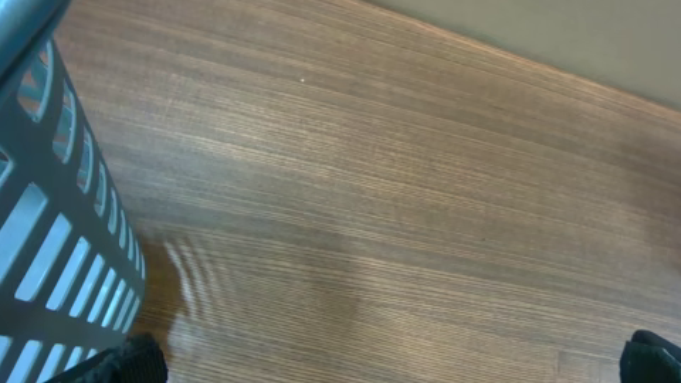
> How far is the grey slatted basket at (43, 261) displaced sideways from the gripper fingers?
4.3 in left
